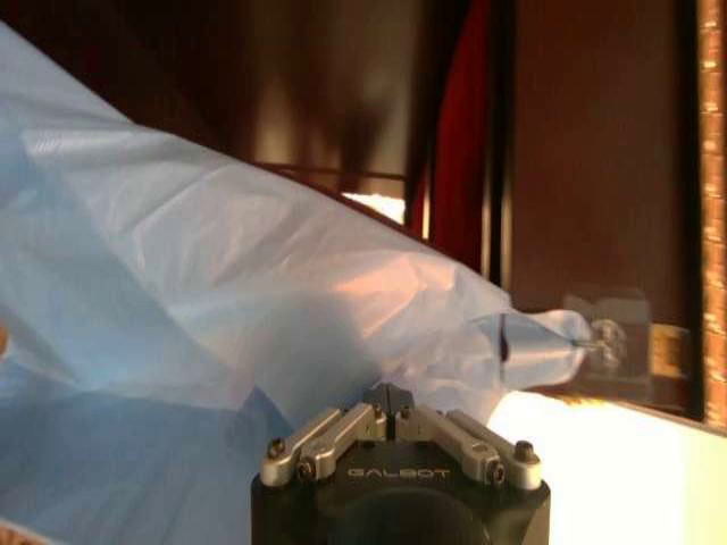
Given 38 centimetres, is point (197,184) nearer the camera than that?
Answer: Yes.
